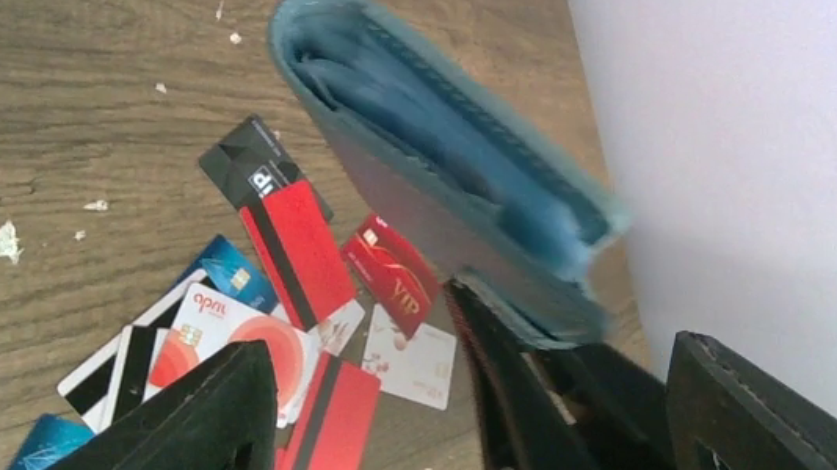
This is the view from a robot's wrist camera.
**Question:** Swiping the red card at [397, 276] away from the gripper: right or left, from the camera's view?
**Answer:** left

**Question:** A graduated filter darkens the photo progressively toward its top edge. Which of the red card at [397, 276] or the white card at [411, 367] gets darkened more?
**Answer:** the red card

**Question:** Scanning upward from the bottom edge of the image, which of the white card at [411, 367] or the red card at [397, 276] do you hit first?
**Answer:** the white card

